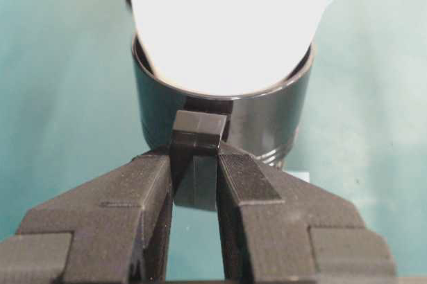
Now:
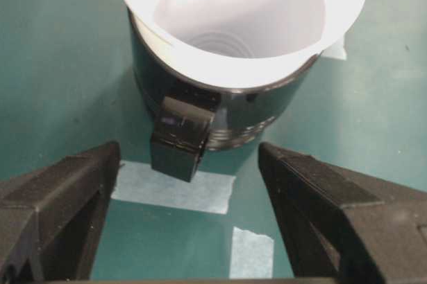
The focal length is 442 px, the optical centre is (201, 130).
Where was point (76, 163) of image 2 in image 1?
on the gripper
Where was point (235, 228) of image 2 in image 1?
out of view
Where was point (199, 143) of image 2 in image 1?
moved
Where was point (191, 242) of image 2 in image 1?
out of view
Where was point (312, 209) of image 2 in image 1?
on the gripper
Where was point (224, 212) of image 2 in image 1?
out of view
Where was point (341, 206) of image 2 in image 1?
on the gripper
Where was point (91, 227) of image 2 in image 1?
on the gripper
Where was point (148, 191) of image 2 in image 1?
out of view
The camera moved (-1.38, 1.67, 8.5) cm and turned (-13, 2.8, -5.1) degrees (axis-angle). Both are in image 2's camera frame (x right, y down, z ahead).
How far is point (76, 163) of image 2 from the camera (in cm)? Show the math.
Same point in image 1: it moves with the camera, so can't triangulate
Depth by eye ≈ 12.0 cm
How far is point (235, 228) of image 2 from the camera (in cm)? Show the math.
Same point in image 1: out of view, so can't triangulate
Depth by eye ≈ 18.6 cm
